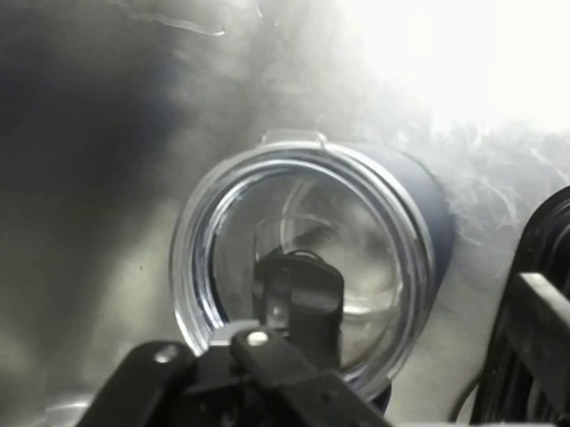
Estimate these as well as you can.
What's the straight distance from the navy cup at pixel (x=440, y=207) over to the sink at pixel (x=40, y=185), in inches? 7.3in
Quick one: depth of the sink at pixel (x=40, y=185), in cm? 26.6cm
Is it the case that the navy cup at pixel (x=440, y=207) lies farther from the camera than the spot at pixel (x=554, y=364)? Yep
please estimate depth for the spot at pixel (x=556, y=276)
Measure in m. 0.227m
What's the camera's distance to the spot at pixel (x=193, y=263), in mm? 206mm
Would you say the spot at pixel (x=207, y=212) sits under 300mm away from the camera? Yep
